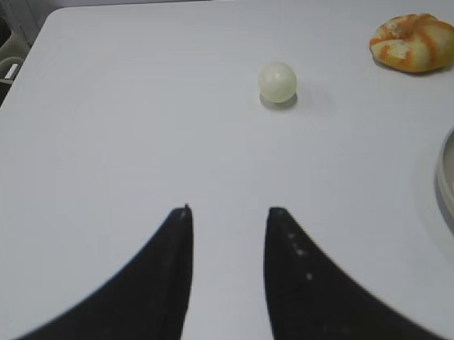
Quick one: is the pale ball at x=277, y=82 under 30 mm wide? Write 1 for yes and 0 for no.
0
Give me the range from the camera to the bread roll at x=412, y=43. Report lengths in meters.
0.474 m
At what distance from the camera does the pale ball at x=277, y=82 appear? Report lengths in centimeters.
44.0 cm
